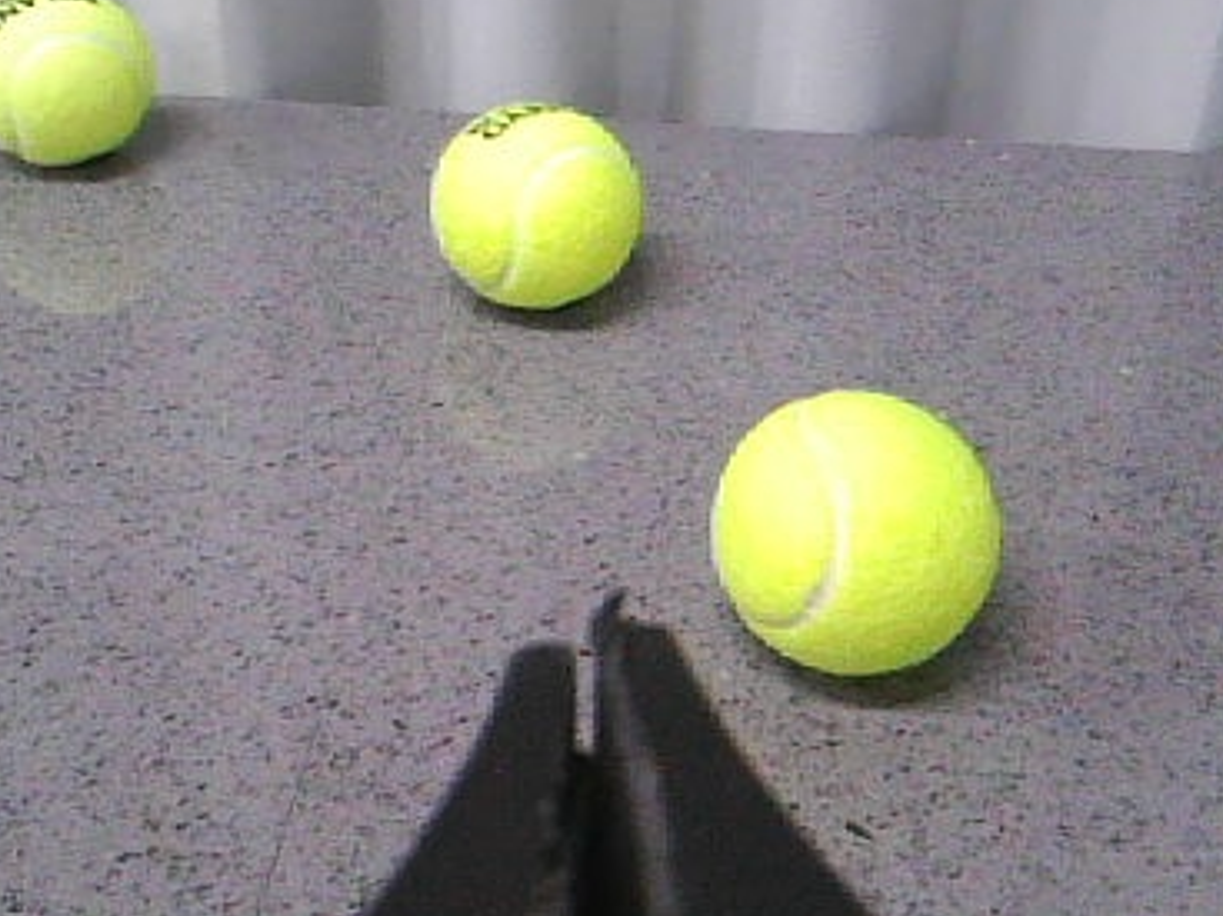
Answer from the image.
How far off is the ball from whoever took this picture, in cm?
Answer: I'd say 36.5 cm.
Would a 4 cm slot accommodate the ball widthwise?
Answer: no
